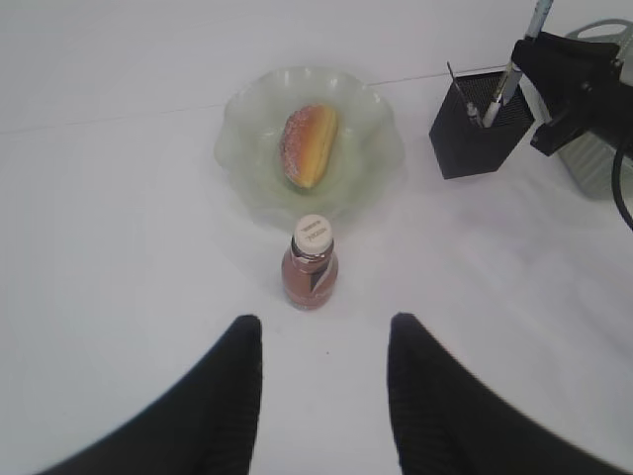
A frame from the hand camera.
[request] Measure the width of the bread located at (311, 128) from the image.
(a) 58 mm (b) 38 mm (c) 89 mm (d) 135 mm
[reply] a
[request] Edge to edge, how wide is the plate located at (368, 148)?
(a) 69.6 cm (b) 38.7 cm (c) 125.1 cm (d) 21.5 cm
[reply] d
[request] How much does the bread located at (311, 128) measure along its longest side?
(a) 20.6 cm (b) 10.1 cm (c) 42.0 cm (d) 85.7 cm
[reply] b
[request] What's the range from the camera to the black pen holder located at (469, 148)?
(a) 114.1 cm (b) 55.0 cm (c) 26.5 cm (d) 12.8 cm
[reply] b
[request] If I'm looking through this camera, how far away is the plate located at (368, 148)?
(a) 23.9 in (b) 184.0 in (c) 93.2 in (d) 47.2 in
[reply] a
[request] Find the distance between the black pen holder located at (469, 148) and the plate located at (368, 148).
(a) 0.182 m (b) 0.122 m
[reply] b
